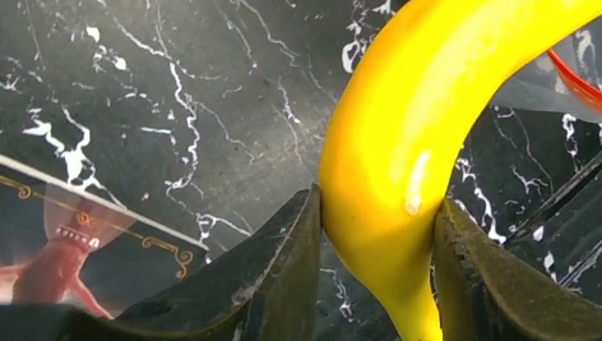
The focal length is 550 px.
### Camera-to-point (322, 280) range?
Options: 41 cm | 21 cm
41 cm

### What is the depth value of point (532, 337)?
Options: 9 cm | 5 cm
5 cm

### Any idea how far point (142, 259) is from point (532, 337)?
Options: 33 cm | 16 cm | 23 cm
33 cm

